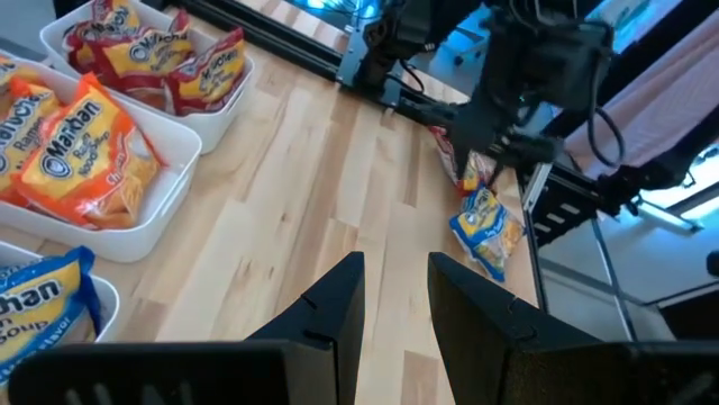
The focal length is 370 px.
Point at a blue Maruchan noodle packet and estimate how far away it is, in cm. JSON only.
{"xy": [488, 230], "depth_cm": 56.0}
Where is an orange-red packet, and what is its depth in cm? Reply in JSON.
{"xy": [85, 174], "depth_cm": 31.6}
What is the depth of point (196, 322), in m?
0.363
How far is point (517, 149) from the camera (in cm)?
45.6
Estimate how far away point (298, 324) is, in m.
0.064
